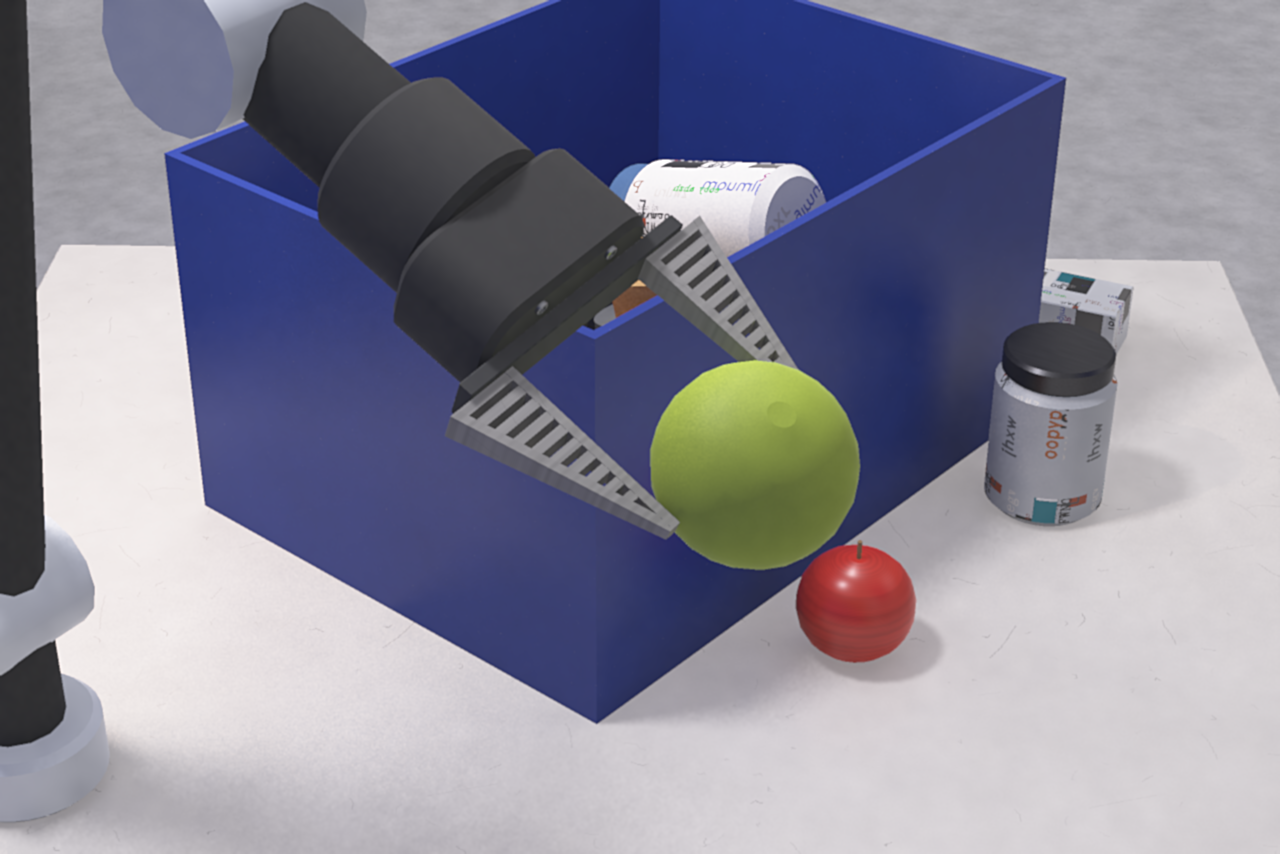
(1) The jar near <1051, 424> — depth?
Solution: The jar near <1051, 424> appears at a camera distance of 1.22 m.
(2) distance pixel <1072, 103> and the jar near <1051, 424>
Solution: The distance of pixel <1072, 103> from the jar near <1051, 424> is about 2.47 m.
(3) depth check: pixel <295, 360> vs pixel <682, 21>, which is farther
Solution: In this photo, of pixel <295, 360> and pixel <682, 21>, the more distant one is pixel <682, 21>.
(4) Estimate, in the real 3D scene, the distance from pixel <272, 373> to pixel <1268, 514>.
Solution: The distance of pixel <272, 373> from pixel <1268, 514> is about 0.57 m.
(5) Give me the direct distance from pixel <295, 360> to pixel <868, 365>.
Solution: Measured point to point, pixel <295, 360> and pixel <868, 365> are 0.30 m apart.
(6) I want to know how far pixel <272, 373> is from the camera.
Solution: Pixel <272, 373> sits 1.18 m from the camera.
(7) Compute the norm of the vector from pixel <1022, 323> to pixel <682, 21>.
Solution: Taking depth into account, pixel <1022, 323> and pixel <682, 21> are 0.30 m apart.
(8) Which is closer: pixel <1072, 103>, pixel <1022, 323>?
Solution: Comparing pixel <1072, 103> with pixel <1022, 323>, the nearer to the camera is pixel <1022, 323>.
